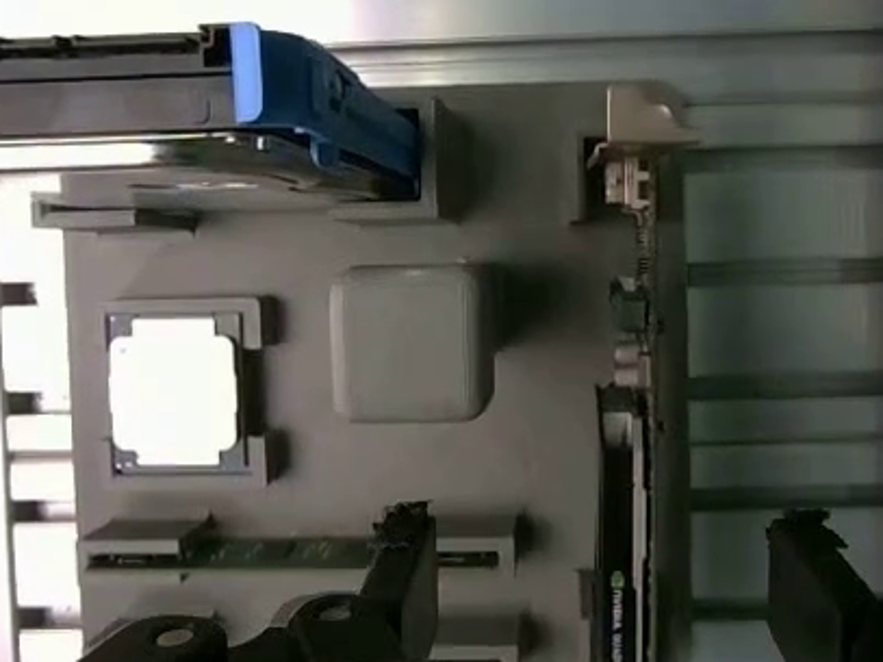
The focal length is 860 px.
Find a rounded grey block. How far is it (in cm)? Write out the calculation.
Location: (411, 339)
Opposite edges: (330, 342), (495, 342)
Apparent size = 495 − 330 = 165 px
Real size ≈ 3.0 cm
Depth = focal length × real size / apparent size = 860 × 3.0 / 165 = 15.6 cm
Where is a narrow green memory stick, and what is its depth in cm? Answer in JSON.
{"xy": [278, 556], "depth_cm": 28.3}
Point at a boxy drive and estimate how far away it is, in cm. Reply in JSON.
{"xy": [144, 113], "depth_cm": 14.7}
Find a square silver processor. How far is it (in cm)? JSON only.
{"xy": [176, 398], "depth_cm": 28.5}
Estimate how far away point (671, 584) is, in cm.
29.4
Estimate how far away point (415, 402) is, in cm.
15.7
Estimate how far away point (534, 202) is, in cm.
29.4
